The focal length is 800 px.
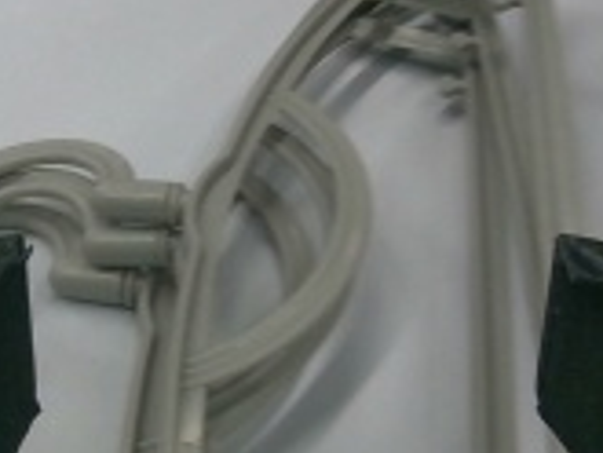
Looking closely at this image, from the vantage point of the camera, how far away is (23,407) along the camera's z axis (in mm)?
91

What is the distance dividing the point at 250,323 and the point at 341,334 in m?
0.03

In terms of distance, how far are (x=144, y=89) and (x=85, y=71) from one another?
0.03m

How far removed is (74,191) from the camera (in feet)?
0.83

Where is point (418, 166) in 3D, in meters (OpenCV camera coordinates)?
(0.042, -0.022, 0.299)

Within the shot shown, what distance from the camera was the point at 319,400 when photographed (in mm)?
224

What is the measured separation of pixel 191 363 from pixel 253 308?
0.04 m

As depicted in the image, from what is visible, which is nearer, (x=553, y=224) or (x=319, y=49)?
(x=553, y=224)

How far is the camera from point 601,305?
92mm

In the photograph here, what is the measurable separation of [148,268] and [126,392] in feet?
0.13

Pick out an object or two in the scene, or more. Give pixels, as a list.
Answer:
- hangers [349,213]

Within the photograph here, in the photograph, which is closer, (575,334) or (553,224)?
(575,334)

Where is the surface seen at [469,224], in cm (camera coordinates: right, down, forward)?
(5.6, -0.1, 27.7)

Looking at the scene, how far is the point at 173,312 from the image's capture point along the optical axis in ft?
0.75

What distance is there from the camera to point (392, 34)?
0.34 metres

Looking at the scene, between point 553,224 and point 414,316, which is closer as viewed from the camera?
point 414,316

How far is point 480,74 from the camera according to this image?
32.7 centimetres

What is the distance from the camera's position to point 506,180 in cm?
29.1
